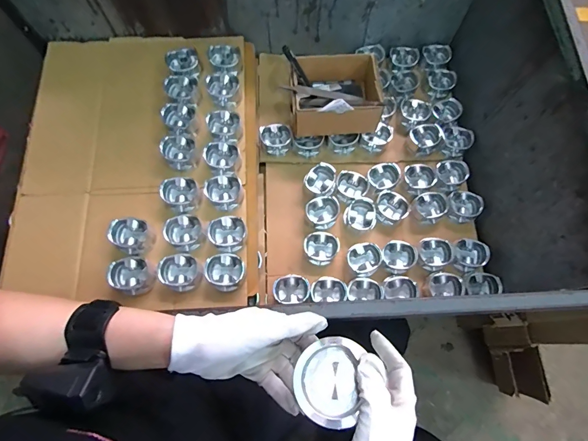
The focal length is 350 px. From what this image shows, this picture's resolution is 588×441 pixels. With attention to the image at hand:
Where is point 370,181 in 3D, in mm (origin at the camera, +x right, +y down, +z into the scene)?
(181, -90, 812)

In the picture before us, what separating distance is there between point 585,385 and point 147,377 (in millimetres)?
1206

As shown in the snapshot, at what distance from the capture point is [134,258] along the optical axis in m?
0.701

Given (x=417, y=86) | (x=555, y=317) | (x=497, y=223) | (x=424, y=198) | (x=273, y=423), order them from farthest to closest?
1. (x=417, y=86)
2. (x=424, y=198)
3. (x=497, y=223)
4. (x=555, y=317)
5. (x=273, y=423)

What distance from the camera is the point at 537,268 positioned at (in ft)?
2.016

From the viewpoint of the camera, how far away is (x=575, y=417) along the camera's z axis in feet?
3.068

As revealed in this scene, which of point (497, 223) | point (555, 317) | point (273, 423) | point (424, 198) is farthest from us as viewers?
point (424, 198)

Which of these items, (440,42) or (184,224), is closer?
(184,224)

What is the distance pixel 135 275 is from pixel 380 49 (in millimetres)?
800

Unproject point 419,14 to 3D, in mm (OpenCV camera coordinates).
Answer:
(307, -501, 854)

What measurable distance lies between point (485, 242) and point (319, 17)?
668 mm

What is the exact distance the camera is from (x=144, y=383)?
386mm

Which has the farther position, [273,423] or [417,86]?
[417,86]

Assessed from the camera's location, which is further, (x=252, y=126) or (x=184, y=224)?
(x=252, y=126)

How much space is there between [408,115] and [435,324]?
61.7 cm

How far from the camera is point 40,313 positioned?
327 mm

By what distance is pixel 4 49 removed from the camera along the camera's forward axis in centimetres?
135.5

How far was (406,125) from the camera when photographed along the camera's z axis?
879mm

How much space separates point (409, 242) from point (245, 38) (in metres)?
0.664

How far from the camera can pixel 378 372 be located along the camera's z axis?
0.967ft

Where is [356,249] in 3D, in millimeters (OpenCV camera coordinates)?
(140, 65, 769)

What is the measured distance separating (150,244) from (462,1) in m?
0.899

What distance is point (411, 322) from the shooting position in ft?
3.434
